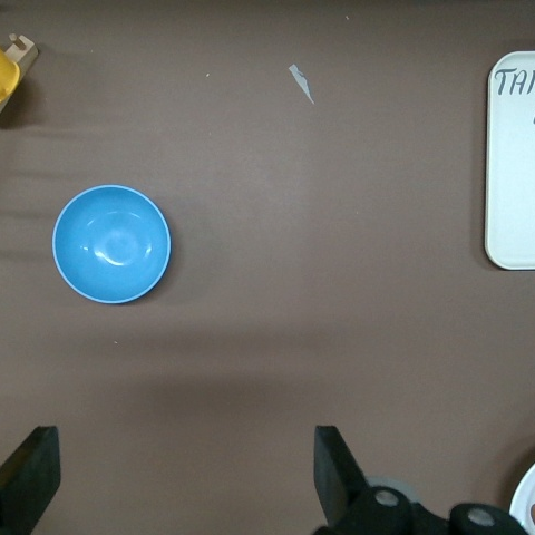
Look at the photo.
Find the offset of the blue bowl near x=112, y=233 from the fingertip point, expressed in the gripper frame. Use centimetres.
left: 11.7, up: 7.8, forward: 37.4

